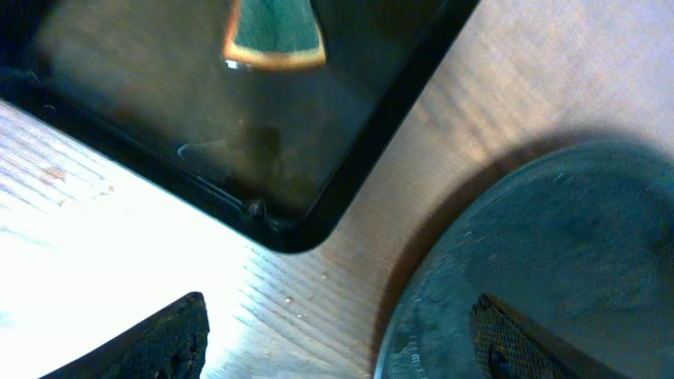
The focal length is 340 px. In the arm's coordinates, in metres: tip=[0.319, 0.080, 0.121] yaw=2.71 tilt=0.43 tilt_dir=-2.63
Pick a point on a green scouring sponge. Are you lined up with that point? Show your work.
Green scouring sponge: at (272, 36)
Spot straight below the gripper: (286, 221)
Offset right in the picture ≈ -0.010 m
Offset up in the picture ≈ 0.102 m
Picture right, in the arm's axes = (cos(yaw), sin(yaw)) = (cos(2.71), sin(2.71)) = (-0.908, 0.418)
Picture up, in the arm's axes = (-sin(yaw), cos(yaw)) = (-0.418, -0.908)
Move = offset right * picture right + offset up * picture up = -0.010 * (-0.908, 0.418) + 0.102 * (-0.418, -0.908) = (-0.034, -0.097) m
Goal = tip + move = (0.319, 0.080) + (-0.034, -0.097) = (0.285, -0.017) m
Distance to move = sqrt((-0.034)^2 + (-0.097)^2) = 0.103 m
Lined up (within 0.02 m)? 0.103 >= 0.02, so no
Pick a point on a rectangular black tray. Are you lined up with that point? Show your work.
Rectangular black tray: at (291, 236)
Spot straight below the gripper: (286, 221)
Offset right in the picture ≈ 0.001 m
Offset up in the picture ≈ -0.006 m
Picture right, in the arm's axes = (cos(yaw), sin(yaw)) = (cos(2.71), sin(2.71)) = (-0.908, 0.418)
Picture up, in the arm's axes = (-sin(yaw), cos(yaw)) = (-0.418, -0.908)
Move = offset right * picture right + offset up * picture up = 0.001 * (-0.908, 0.418) + (-0.006) * (-0.418, -0.908) = (0.002, 0.006) m
Goal = tip + move = (0.319, 0.080) + (0.002, 0.006) = (0.321, 0.086) m
Distance to move = sqrt(0.002^2 + 0.006^2) = 0.006 m
Lined up (within 0.02 m)? 0.006 < 0.02, so yes
